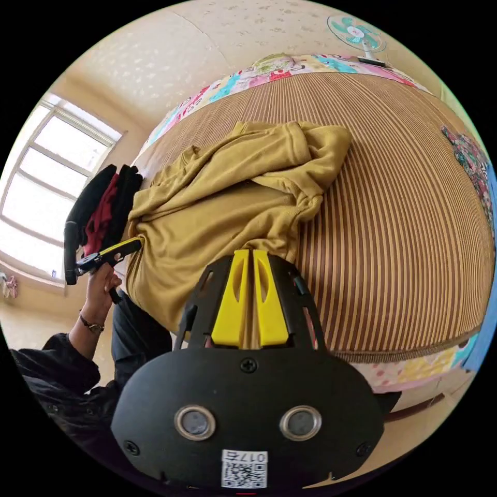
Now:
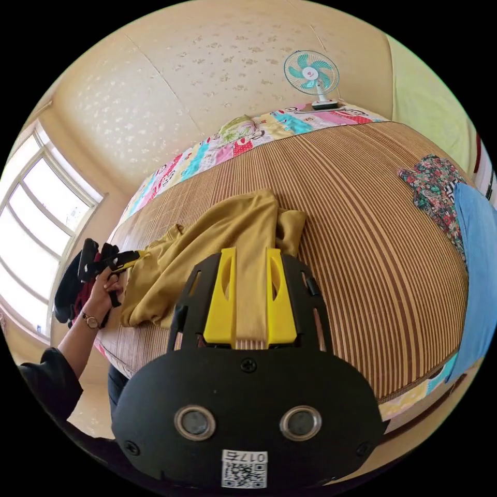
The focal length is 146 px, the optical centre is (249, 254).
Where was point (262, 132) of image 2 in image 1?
[302, 66]
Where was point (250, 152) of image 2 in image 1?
[289, 79]
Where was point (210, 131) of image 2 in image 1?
[242, 65]
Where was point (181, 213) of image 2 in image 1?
[209, 126]
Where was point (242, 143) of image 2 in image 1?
[279, 72]
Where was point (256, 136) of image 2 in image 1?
[295, 69]
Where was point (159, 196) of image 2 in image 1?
[184, 120]
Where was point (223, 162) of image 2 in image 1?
[257, 86]
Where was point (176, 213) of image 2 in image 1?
[203, 127]
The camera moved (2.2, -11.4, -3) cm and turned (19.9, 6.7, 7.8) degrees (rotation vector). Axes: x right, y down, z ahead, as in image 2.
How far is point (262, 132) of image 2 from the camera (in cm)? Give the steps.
In image 1: (302, 66)
Lens distortion: too large to triangulate
Depth ≈ 70.2 cm
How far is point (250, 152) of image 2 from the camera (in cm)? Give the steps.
In image 1: (289, 79)
Lens distortion: too large to triangulate
Depth ≈ 58.3 cm
